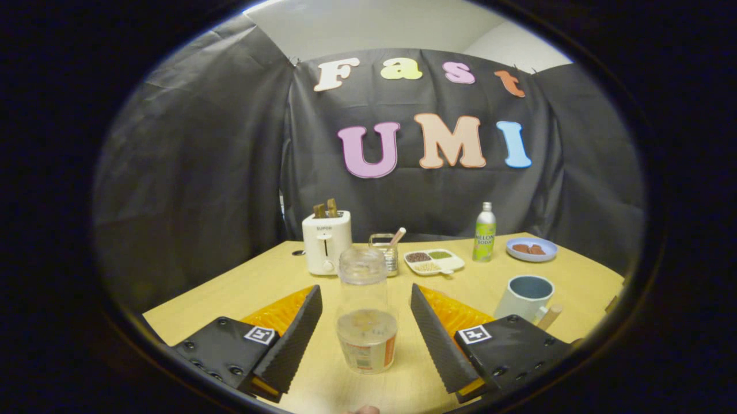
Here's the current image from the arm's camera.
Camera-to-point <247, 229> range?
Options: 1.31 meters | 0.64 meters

0.64 meters

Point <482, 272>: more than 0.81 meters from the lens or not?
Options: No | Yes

No

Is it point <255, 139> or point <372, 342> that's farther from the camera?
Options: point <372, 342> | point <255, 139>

point <255, 139>

